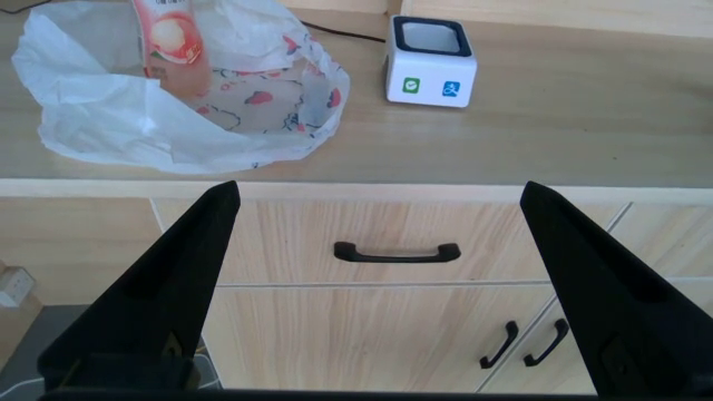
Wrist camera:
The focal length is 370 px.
- Is the spot at (653, 135) or is the spot at (44, 47) the farther one from the camera? Answer in a sentence.
- The spot at (653, 135) is deeper.
- 1 inch: is the spot at (148, 321) farther than that from the camera? Write 1 for yes and 0 for no.
- 1
- Of the spot at (655, 126) and the spot at (564, 382), is the latter farther from the camera? Write 1 for yes and 0 for no.
- 1
- how far is the spot at (44, 47) from the spot at (683, 100) in real life
(Unit: inches) Answer in a sentence.
- It's about 28.4 inches.
- Let me know the depth of the spot at (582, 104). (Unit: inches) Tell me briefly.
- Roughly 18.5 inches from the viewpoint.
- how far away is the spot at (683, 100) from the camera in this shot
(Unit: inches) Tell me briefly.
- 20.0 inches from the camera.
- What is the distance between the spot at (653, 135) and the spot at (148, 321), measured point to point, in inches? Tell me briefly.
- Looks like 21.2 inches.
